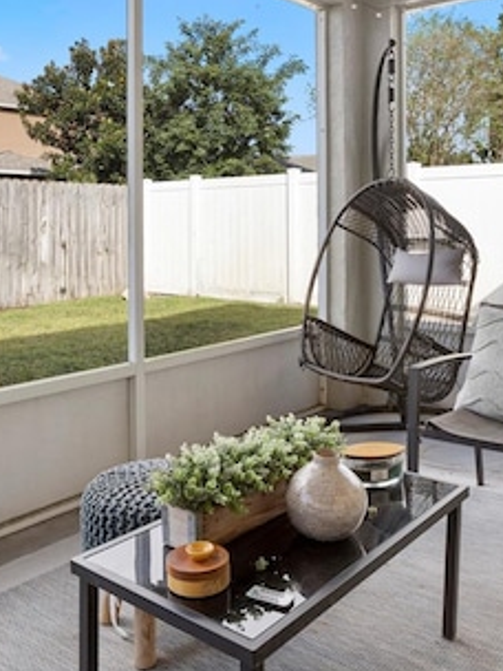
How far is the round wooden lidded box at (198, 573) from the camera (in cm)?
149.1
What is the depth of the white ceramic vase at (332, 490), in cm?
173.9
